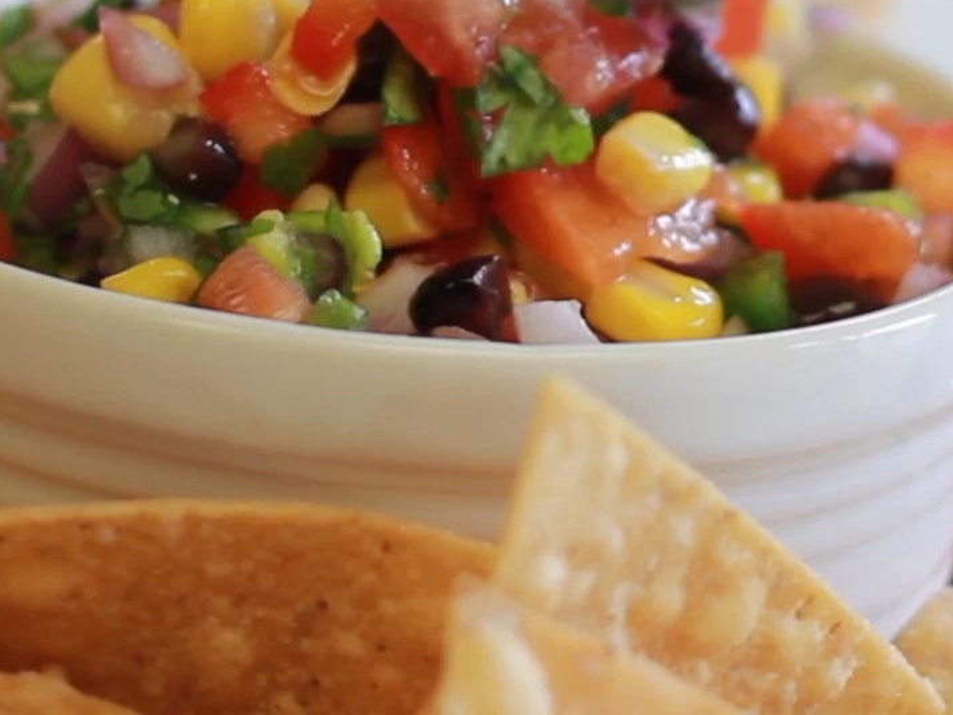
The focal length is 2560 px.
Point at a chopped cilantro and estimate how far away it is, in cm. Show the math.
Pixel: (524, 119)
Edge pixels: (461, 89), (588, 158)
Size in the image = sqrt((588 - 461)^2 + (158 - 89)^2) = 145 px
Actual size: about 1.1 cm
Distance from the camera = focal length * actual size / size in the image = 2560 * 1.1 / 145 = 19.4 cm
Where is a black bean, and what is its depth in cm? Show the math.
Pixel: (710, 94)
Edge pixels: (672, 26), (743, 155)
Size in the image = sqrt((743 - 672)^2 + (155 - 26)^2) = 147 px
Actual size: about 1.3 cm
Distance from the camera = focal length * actual size / size in the image = 2560 * 1.3 / 147 = 22.6 cm
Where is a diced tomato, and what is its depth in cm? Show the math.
Pixel: (835, 241)
Edge pixels: (740, 222), (918, 256)
Size in the image = sqrt((918 - 740)^2 + (256 - 222)^2) = 181 px
Actual size: about 1.5 cm
Distance from the camera = focal length * actual size / size in the image = 2560 * 1.5 / 181 = 21.2 cm
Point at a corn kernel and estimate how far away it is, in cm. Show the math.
Pixel: (119, 101)
Edge pixels: (53, 86), (194, 113)
Size in the image = sqrt((194 - 53)^2 + (113 - 86)^2) = 144 px
Actual size: about 1.2 cm
Distance from the camera = focal length * actual size / size in the image = 2560 * 1.2 / 144 = 21.3 cm
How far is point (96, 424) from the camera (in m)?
0.19
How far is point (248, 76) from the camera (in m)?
0.21
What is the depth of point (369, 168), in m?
0.20
